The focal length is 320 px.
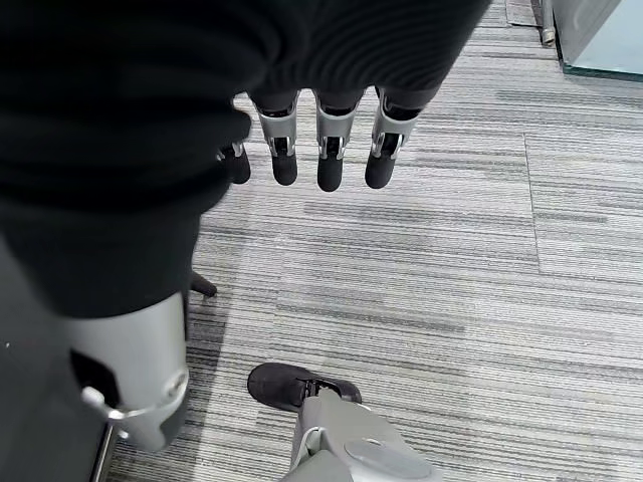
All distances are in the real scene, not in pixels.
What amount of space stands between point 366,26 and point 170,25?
35 mm

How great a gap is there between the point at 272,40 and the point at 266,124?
91 mm

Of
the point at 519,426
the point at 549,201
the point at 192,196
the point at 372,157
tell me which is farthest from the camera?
the point at 549,201

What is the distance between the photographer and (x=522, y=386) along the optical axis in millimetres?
490

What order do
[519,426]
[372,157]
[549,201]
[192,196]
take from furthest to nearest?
[549,201] → [519,426] → [372,157] → [192,196]

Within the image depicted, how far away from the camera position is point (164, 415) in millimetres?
83

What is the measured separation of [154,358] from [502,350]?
0.574m

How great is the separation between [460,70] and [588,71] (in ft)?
0.884

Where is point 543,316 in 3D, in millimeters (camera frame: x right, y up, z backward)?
(390, -99, -520)

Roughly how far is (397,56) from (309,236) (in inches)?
21.26

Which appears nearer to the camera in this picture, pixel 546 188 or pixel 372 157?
pixel 372 157

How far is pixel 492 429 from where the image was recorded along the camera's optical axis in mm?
475

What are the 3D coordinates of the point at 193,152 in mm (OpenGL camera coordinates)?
(-22, 20, -62)

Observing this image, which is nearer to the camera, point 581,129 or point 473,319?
point 473,319

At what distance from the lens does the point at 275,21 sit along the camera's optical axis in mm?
57

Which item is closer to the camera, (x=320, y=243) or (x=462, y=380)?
(x=462, y=380)

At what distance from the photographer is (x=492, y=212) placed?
0.589m

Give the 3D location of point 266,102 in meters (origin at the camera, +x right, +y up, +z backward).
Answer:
(-0.015, 0.060, -0.123)

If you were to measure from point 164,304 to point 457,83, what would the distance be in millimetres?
823

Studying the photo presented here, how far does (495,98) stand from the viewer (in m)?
0.673

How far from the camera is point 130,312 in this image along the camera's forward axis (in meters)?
0.065

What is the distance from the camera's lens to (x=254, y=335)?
55.2 cm

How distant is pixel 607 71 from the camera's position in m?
0.669
